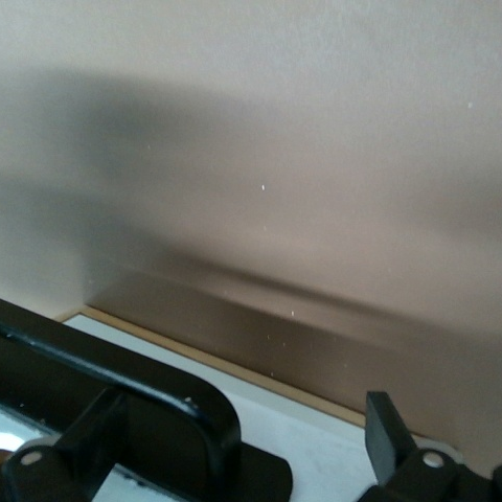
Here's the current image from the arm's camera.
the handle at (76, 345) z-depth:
15.7 cm
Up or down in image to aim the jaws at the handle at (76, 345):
up
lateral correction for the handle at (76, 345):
left 6.7 cm
